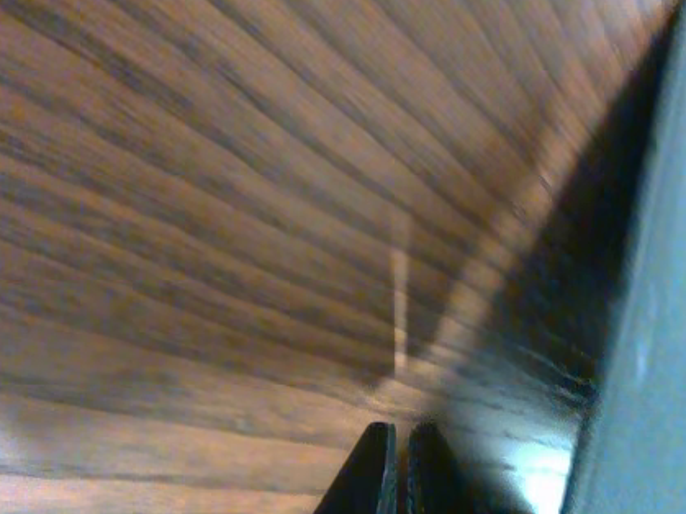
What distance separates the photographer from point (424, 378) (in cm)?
11.4

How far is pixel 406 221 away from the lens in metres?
0.085

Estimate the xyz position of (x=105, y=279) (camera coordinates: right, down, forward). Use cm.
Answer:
(-2.8, 0.3, 6.5)

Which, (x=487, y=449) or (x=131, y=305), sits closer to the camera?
(x=131, y=305)

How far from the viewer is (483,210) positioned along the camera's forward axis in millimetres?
93

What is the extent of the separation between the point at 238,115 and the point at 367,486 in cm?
4.8

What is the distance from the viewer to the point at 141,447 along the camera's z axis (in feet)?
0.273

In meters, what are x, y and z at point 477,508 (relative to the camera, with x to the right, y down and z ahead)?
(0.016, 0.030, 0.062)

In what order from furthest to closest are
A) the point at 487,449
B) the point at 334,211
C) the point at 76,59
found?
the point at 487,449
the point at 334,211
the point at 76,59

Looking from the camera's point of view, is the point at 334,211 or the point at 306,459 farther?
the point at 306,459

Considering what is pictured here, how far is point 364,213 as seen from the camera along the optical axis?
79 mm

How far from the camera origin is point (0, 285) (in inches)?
2.36

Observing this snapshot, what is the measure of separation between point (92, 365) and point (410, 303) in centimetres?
5.1

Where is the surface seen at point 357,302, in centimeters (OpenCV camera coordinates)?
(0.3, 0.8, 9.0)

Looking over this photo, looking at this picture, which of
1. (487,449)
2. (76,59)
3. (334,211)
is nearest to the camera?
(76,59)

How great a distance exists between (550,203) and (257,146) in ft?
0.207

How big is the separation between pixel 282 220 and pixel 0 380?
0.124ft

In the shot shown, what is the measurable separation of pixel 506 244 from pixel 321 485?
65mm

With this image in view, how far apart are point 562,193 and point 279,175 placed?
61 mm

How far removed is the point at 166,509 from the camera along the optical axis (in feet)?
0.310

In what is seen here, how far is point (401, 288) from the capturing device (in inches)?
3.68

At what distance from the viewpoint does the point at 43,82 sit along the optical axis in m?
0.052

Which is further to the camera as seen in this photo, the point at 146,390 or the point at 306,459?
the point at 306,459
